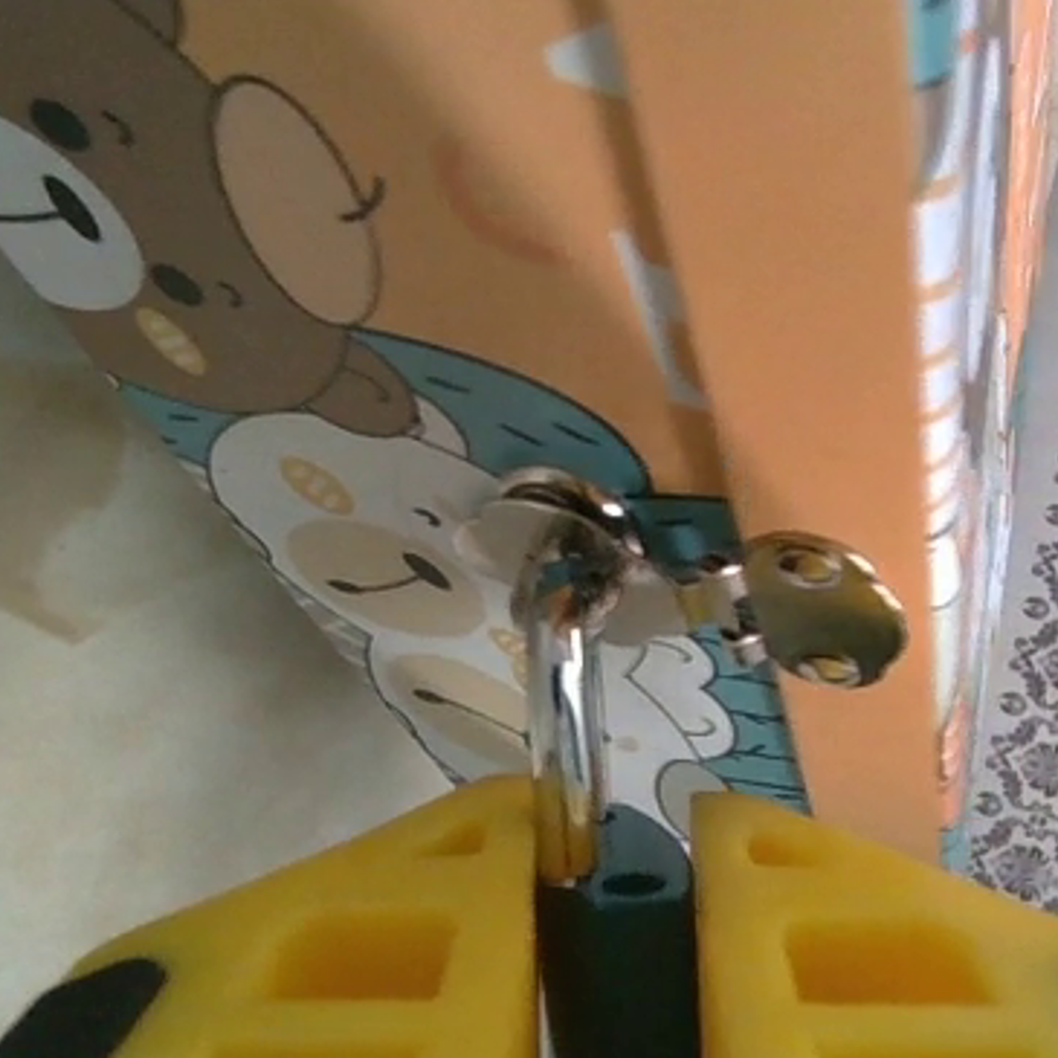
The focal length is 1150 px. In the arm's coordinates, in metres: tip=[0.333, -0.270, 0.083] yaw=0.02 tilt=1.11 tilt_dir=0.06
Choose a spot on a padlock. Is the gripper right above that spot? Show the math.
Padlock: pixel (613, 894)
Where the gripper would land: (51, 636)
Gap right in the picture ~ -0.014 m (measured parallel to the ground, though from here the point appears right of the landing spot)
Gap up in the picture ~ 0.011 m (measured parallel to the ground, though from here the point appears below the landing spot)
Picture right, in the arm's axes = (cos(yaw), sin(yaw)) = (cos(0.02), sin(0.02)) = (1.000, 0.020)
Picture up, in the arm's axes = (-sin(yaw), cos(yaw)) = (-0.020, 1.000)
Move = gap right * picture right + gap up * picture up = -0.014 * (1.000, 0.020) + 0.011 * (-0.020, 1.000) = (-0.014, 0.011) m
New position = tip + move = (0.333, -0.270) + (-0.014, 0.011) = (0.319, -0.259) m
Distance to move = sqrt((-0.014)**2 + 0.011**2) = 0.018 m
Lined up (within 0.02 m)? 0.018 < 0.02, so yes
